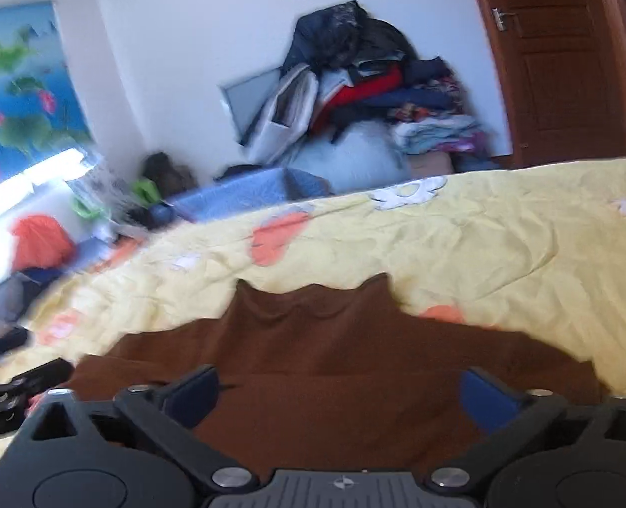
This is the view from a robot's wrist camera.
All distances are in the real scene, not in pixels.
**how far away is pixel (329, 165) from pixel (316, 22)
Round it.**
85 centimetres

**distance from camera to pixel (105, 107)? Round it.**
243 centimetres

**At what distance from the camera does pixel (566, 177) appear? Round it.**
36 centimetres

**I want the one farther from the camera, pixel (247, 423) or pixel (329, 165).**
pixel (329, 165)

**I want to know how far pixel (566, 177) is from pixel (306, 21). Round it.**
194 centimetres

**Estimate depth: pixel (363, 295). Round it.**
28 centimetres

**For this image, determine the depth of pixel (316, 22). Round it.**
179 centimetres

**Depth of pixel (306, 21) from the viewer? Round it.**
182 centimetres

